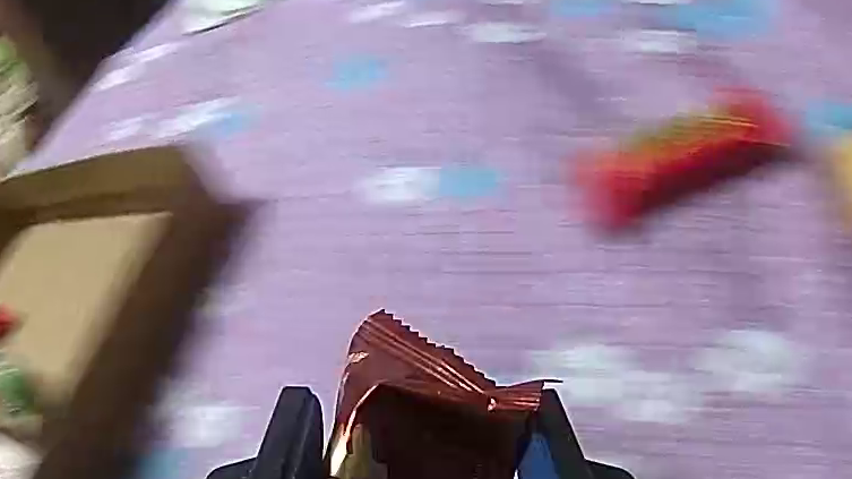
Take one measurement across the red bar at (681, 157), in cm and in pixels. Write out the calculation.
Real span: about 2.6 cm
Edge pixels: (665, 120), (698, 193)
Span in pixels = sqrt((698 - 665)^2 + (193 - 120)^2) = 80 px
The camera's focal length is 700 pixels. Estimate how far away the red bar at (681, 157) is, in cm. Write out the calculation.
Depth = focal length * real span / span in pixels = 700 * 2.6 / 80 = 22.8 cm
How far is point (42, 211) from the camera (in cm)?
38.5
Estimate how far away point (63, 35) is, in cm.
127.3
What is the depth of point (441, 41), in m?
0.34
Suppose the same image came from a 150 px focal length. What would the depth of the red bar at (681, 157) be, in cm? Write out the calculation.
Depth = focal length * real span / span in pixels = 150 * 2.6 / 80 = 4.9 cm
